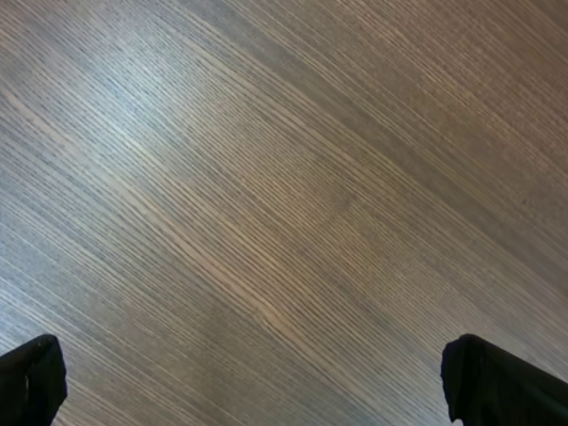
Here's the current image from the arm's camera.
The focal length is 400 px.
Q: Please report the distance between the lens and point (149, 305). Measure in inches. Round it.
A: The depth is 9 inches.
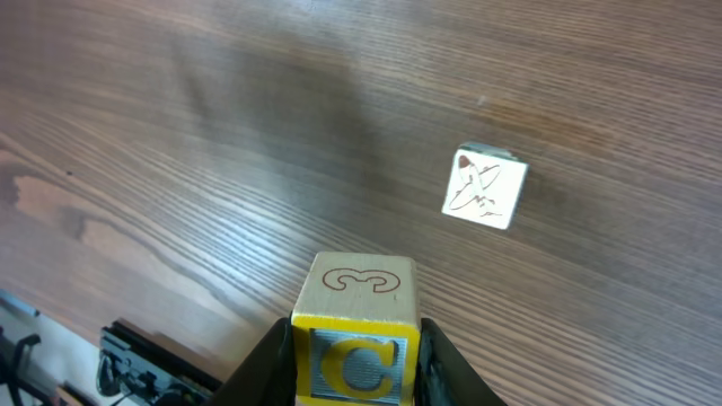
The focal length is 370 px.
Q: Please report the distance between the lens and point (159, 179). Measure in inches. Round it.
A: The depth is 15 inches.
